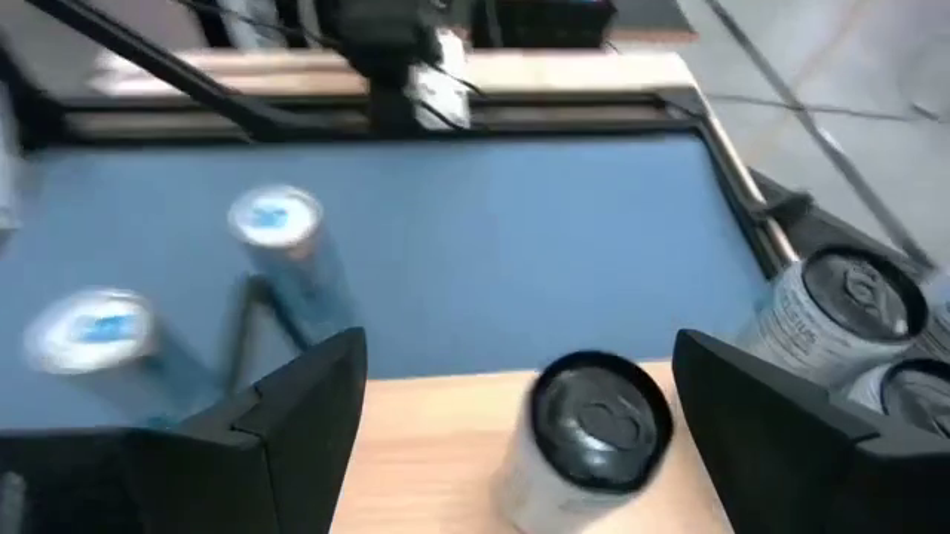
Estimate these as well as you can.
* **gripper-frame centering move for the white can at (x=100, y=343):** left 0.212 m / down 0.069 m
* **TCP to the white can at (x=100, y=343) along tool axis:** 0.126 m
